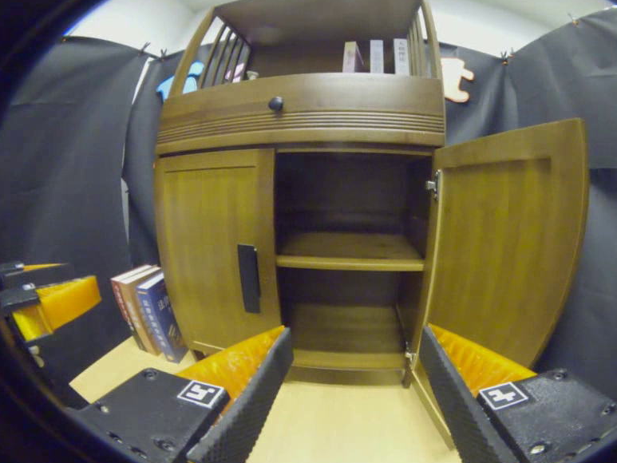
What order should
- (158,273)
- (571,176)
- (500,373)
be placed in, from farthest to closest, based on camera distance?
1. (158,273)
2. (571,176)
3. (500,373)

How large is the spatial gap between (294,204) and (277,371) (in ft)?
2.383

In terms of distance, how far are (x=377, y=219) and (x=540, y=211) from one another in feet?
2.105

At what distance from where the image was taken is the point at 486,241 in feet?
0.791

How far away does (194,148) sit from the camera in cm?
43.4

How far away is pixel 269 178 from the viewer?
16.88 inches

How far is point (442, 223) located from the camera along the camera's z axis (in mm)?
367

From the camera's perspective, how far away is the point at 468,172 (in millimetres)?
278

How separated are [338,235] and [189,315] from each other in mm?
434

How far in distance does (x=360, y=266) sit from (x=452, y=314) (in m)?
0.185

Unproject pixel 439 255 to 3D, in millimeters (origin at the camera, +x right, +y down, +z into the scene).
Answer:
(215, 47, 380)

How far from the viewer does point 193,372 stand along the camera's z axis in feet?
0.308

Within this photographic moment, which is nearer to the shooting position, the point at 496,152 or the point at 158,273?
the point at 496,152

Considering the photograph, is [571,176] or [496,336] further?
[496,336]

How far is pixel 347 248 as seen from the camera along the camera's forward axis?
0.537m

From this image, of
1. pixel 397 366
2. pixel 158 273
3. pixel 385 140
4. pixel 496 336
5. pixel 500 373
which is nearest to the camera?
pixel 500 373

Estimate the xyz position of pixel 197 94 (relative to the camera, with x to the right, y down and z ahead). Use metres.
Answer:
(-0.244, -0.310, 0.418)

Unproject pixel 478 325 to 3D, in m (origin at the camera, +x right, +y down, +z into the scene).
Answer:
(0.203, 0.134, 0.242)

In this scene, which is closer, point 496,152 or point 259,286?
point 496,152

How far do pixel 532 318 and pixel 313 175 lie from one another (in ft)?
2.414

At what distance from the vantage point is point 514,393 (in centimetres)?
4.9

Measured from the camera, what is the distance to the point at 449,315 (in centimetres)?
32.9

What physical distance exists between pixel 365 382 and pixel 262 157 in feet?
2.074
